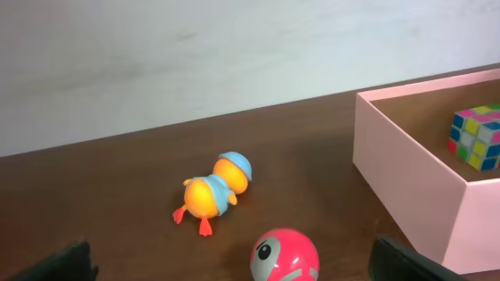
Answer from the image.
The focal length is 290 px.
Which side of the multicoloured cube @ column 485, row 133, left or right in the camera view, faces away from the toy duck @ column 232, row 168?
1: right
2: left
1

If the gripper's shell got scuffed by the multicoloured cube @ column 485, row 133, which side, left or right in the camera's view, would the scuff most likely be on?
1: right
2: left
1

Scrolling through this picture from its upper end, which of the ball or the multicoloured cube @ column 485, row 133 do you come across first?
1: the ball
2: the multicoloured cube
2

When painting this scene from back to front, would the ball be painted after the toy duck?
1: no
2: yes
2

